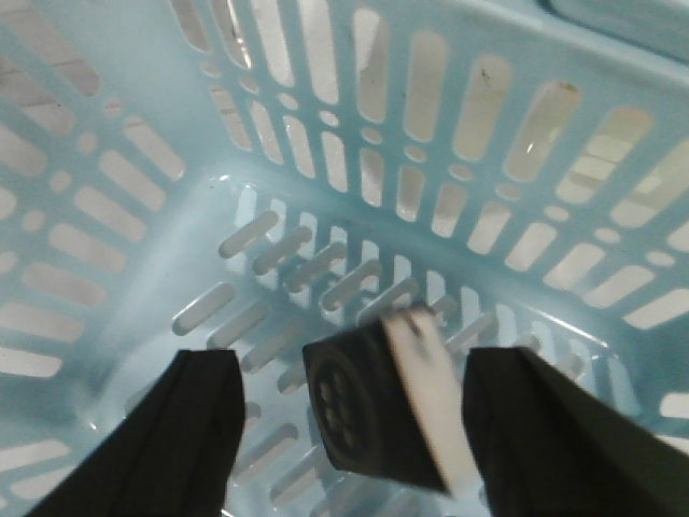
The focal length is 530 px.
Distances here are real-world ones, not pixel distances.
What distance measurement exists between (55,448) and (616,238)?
250 mm

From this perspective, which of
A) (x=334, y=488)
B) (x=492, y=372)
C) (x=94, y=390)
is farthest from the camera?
(x=94, y=390)

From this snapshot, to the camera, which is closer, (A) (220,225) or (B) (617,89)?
(B) (617,89)

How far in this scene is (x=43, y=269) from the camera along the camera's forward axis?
22.6 centimetres

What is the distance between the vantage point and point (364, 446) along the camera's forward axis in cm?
19.2

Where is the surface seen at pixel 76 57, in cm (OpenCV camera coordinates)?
(-9.7, -6.9, 19.7)

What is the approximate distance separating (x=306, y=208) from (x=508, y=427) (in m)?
0.221

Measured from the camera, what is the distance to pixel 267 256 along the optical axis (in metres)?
0.290

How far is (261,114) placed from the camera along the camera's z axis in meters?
0.241

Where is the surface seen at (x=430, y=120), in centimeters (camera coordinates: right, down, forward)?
(3.1, -4.3, 18.3)

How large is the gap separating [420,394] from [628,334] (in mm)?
143

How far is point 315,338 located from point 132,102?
0.141m

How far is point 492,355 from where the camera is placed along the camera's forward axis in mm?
106

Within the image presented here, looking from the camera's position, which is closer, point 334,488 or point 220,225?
point 334,488

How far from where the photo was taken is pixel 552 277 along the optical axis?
24.4 cm

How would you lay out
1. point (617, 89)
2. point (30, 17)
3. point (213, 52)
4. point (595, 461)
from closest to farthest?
point (595, 461) < point (617, 89) < point (30, 17) < point (213, 52)

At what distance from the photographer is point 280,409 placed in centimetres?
26.5

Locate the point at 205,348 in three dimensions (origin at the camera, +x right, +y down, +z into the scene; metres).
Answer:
(-0.071, 0.053, 0.276)

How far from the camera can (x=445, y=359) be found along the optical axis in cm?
16.3

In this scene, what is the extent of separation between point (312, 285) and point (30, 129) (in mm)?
147

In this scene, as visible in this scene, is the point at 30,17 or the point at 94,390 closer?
the point at 30,17

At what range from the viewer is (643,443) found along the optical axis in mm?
75

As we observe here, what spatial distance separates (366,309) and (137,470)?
205 mm
